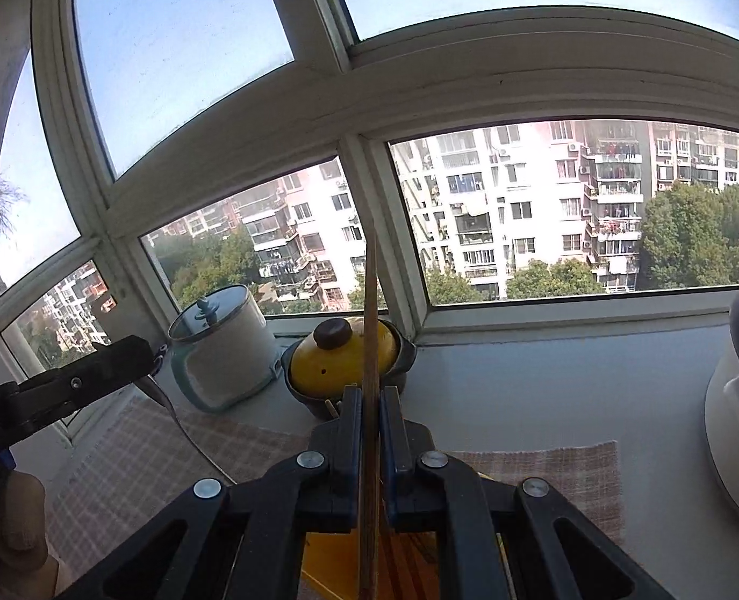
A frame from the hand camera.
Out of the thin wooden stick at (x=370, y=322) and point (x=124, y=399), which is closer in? thin wooden stick at (x=370, y=322)
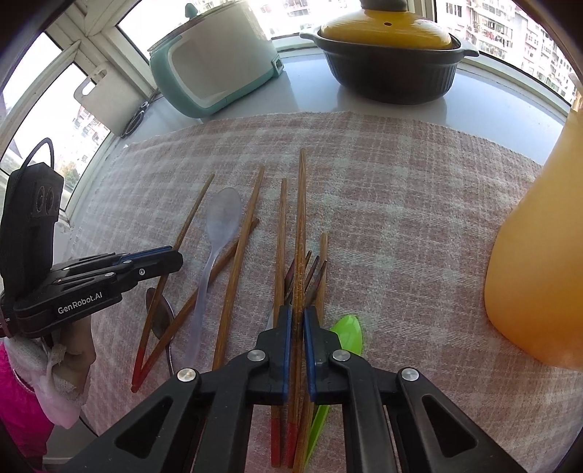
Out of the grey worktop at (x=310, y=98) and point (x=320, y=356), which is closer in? point (x=320, y=356)
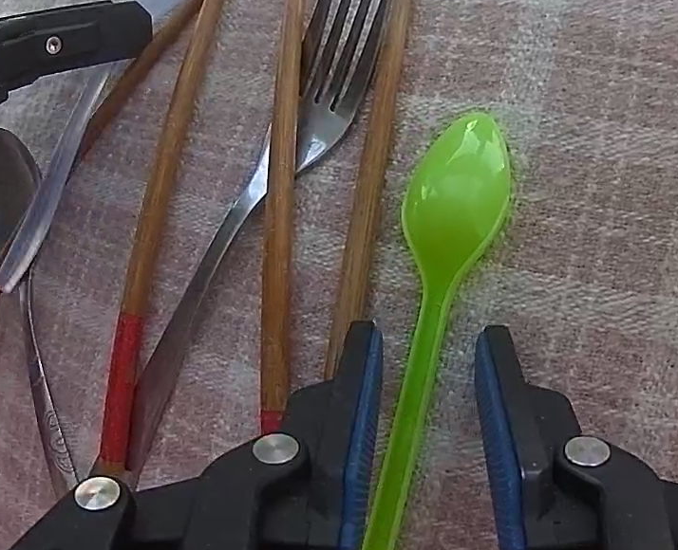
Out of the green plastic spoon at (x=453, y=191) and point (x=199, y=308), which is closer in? green plastic spoon at (x=453, y=191)
